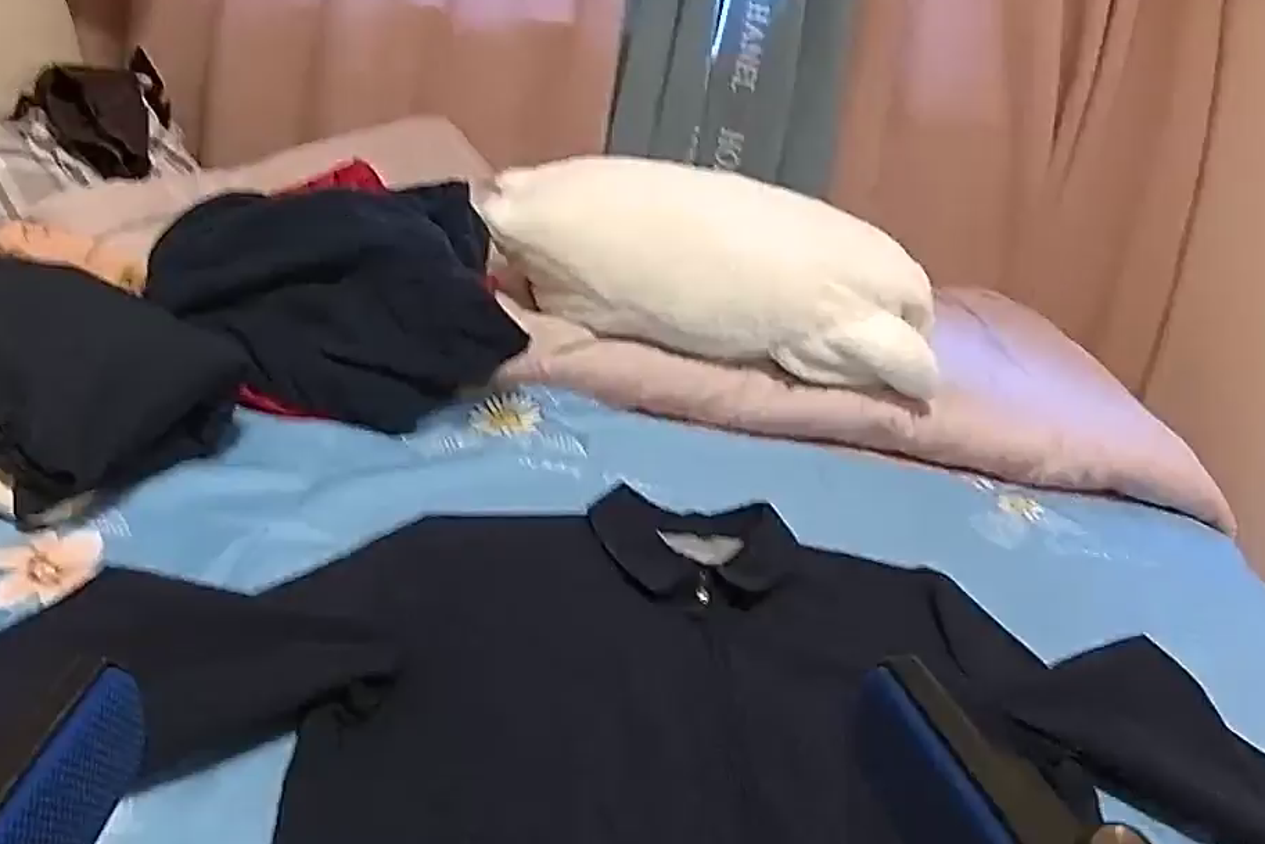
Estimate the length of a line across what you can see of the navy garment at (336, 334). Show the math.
Actual size ≈ 22.7 cm
Edges: (330, 189), (341, 420)
Apparent size = √((341 - 330)² + (420 - 189)²) = 231 px
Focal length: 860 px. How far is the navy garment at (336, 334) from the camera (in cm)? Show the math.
Distance from the camera = focal length · actual size / apparent size = 860 · 22.7 / 231 = 84.5 cm
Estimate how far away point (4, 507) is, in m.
0.576
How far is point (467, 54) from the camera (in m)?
1.499
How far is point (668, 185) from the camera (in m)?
0.949
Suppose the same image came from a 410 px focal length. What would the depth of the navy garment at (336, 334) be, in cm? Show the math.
Distance from the camera = focal length · actual size / apparent size = 410 · 22.7 / 231 = 40.3 cm
